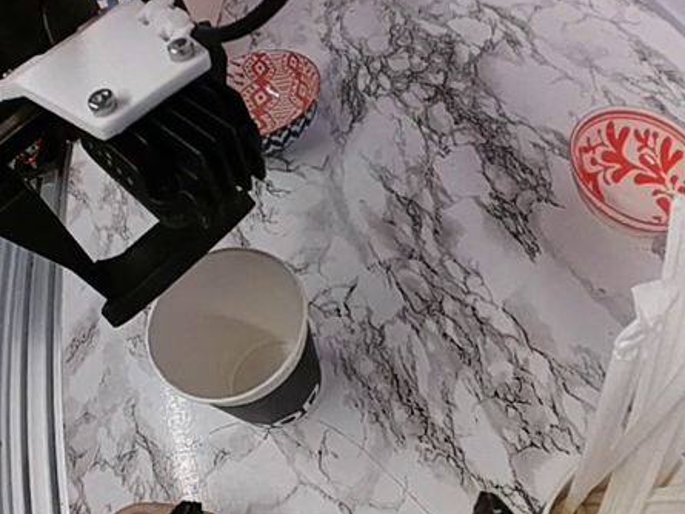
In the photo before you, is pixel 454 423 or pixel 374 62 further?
pixel 374 62

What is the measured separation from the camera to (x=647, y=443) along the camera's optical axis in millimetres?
177

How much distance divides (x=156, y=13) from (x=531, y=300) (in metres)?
0.311

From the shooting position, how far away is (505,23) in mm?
532

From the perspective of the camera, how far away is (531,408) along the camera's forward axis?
1.057 feet

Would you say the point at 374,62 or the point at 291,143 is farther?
the point at 374,62

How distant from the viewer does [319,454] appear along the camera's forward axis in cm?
32.8

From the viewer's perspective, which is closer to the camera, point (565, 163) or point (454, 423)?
point (454, 423)

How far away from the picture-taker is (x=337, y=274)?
1.303 ft

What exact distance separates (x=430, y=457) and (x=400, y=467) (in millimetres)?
19

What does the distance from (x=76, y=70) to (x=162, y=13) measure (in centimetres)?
2.9

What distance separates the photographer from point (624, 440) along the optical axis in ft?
0.584

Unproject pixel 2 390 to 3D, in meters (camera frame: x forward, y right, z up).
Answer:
(0.387, -0.295, -0.116)

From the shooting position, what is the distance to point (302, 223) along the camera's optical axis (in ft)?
1.399

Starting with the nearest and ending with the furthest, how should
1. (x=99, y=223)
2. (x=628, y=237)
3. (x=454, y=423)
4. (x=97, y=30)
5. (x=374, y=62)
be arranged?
(x=97, y=30)
(x=454, y=423)
(x=628, y=237)
(x=99, y=223)
(x=374, y=62)

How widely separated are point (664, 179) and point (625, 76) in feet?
0.513

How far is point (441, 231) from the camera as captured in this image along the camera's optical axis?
0.403 m

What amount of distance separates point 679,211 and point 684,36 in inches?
20.17

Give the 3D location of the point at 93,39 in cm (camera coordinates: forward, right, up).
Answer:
(13.4, -7.2, 6.3)

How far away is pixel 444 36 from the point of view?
1.742ft

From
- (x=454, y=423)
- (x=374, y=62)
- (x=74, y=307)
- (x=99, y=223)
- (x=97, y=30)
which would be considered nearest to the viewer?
(x=97, y=30)

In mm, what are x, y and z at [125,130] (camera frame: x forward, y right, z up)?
(119, -53, 31)
